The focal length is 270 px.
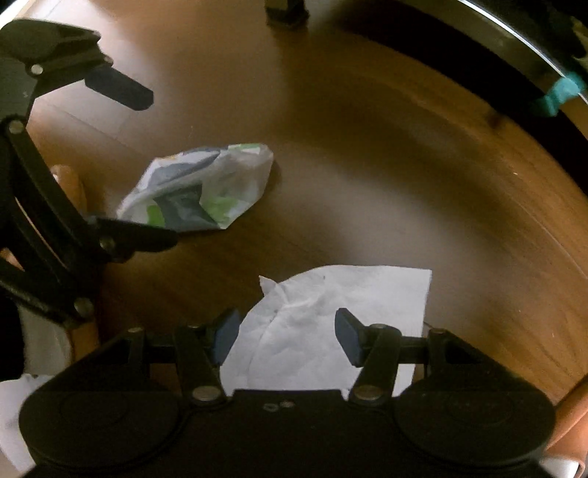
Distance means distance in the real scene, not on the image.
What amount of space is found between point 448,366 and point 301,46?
28.3 cm

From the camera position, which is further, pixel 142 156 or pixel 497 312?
pixel 142 156

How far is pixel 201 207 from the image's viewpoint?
19.9cm

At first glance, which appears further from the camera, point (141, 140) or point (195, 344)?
point (141, 140)

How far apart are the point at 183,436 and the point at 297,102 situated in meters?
0.242

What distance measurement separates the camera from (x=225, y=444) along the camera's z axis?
4.1cm

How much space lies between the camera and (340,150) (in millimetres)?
209

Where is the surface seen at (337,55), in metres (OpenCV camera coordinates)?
(0.047, -0.188, 0.212)

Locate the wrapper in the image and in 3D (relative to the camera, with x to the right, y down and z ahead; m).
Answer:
[206, 187], at (-0.060, -0.046, 0.188)

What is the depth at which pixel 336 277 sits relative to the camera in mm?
204

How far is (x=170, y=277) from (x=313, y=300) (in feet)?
0.407

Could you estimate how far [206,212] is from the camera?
0.664 ft

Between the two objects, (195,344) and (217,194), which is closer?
(195,344)

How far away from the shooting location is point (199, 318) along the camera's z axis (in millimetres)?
218

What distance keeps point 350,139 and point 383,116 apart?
0.039 m

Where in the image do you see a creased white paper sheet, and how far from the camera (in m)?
(330, 294), 0.203 m

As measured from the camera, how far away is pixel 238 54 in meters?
0.224

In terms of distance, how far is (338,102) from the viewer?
21.0 cm

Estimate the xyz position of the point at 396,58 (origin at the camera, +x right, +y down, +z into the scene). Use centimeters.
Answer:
(10.5, -19.0, 20.5)
